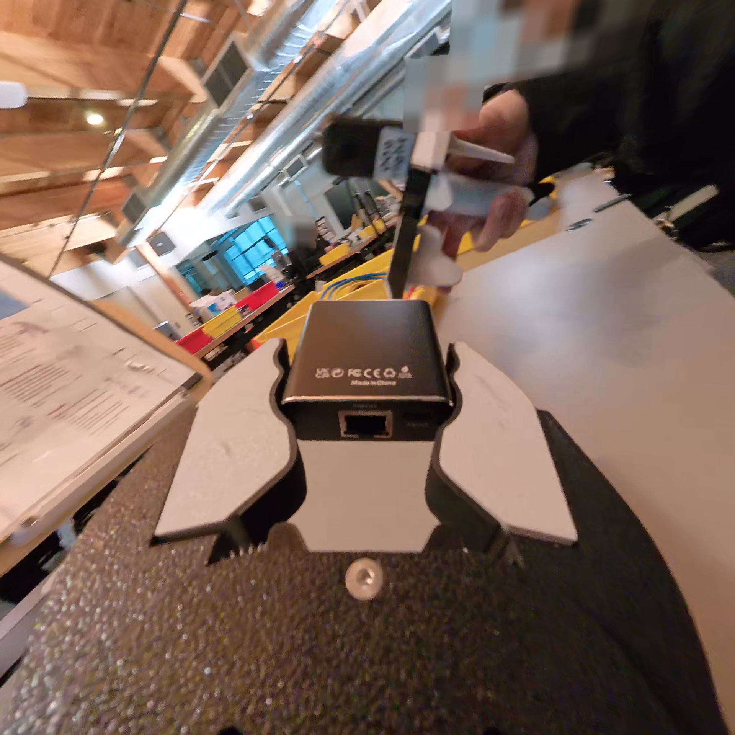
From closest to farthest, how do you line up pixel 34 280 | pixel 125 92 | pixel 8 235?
pixel 34 280
pixel 125 92
pixel 8 235

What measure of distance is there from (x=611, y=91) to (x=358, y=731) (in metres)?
0.359

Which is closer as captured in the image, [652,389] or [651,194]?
[652,389]

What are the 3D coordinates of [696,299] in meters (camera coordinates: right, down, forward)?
(0.247, -0.051, 0.232)

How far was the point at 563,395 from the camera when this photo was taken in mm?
223

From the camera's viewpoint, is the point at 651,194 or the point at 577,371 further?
the point at 651,194

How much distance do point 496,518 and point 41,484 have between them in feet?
1.461

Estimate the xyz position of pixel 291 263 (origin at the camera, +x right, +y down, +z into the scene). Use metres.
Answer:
(-0.980, -1.340, 3.975)

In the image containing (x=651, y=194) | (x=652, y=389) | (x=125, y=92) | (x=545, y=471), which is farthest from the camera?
(x=125, y=92)

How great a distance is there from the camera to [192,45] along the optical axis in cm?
352.8

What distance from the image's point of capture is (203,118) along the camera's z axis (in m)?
3.569

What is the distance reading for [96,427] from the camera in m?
0.370

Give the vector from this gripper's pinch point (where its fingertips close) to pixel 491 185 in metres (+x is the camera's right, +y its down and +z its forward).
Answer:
(0.097, -0.131, 0.097)

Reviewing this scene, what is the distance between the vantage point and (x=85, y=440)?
1.165 feet

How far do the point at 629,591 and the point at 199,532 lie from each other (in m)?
0.076

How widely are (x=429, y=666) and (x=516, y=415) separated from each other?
0.062 m

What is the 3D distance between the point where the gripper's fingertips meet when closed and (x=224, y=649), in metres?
0.114

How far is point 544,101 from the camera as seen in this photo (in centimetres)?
23.2

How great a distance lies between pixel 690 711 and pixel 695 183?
1.136 meters

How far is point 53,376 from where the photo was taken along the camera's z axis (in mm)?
384

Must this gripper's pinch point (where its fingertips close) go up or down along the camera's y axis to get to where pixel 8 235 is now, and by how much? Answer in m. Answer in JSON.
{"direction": "up", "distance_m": 1.896}

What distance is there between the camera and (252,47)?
2959mm

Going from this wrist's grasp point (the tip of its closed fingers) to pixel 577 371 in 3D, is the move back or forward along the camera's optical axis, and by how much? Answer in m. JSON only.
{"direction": "forward", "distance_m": 0.092}

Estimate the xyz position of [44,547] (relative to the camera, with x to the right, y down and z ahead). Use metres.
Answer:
(-1.391, 0.778, 1.329)

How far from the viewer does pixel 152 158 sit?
4.388 m

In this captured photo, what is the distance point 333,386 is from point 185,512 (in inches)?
1.92
